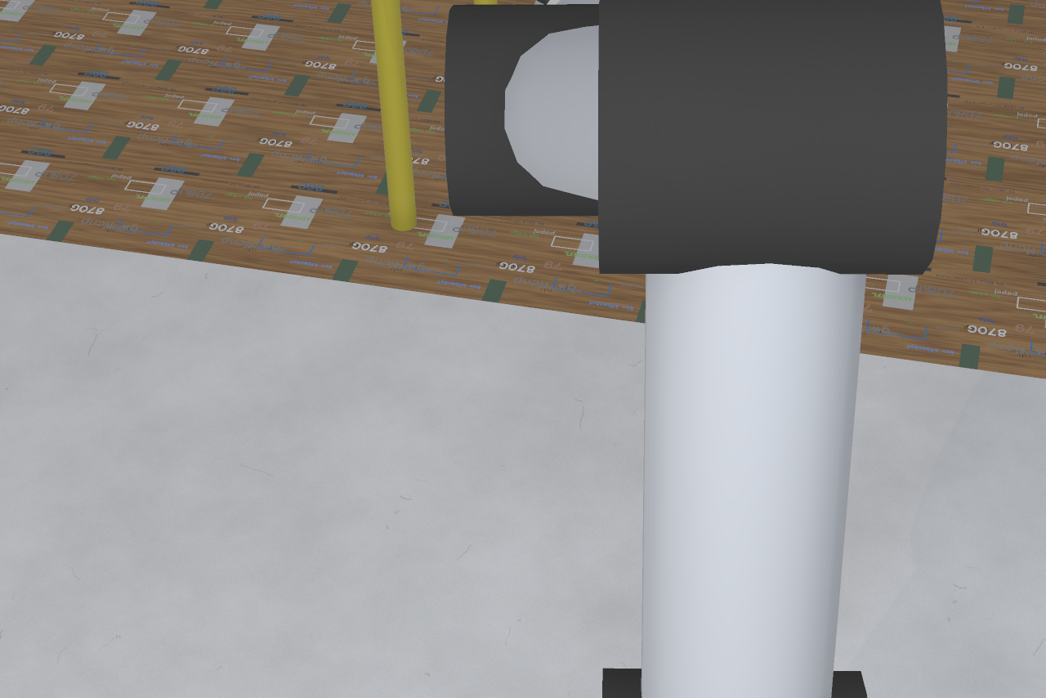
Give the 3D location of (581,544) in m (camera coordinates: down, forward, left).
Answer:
(0.080, 0.858, -0.024)

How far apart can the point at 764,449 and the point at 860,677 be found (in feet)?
0.426

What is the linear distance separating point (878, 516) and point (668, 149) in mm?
431

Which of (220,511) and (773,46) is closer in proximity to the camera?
(773,46)

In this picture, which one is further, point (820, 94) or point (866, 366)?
point (866, 366)

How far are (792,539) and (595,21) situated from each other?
221mm

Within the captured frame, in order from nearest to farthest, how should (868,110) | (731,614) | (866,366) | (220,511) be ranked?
1. (868,110)
2. (731,614)
3. (220,511)
4. (866,366)

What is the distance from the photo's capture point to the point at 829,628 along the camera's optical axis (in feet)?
1.886

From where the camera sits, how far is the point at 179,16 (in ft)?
8.401

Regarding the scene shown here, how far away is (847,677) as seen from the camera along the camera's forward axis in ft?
2.041

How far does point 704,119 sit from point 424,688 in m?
0.391

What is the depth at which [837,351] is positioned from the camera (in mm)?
514

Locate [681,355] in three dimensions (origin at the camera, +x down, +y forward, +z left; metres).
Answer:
(0.002, 0.516, -0.039)

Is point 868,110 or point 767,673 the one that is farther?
point 767,673

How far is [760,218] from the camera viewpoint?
1.555ft

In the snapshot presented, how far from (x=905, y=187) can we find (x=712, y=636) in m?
0.150

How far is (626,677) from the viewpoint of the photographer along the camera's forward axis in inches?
24.55

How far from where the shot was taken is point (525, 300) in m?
2.131

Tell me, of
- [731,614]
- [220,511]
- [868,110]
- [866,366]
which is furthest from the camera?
[866,366]

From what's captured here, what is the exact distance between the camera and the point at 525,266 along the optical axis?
2.172 metres

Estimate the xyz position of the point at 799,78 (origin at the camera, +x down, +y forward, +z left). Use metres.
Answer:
(-0.060, 0.464, -0.062)

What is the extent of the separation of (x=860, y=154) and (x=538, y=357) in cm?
48.9

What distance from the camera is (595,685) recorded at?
80.2cm
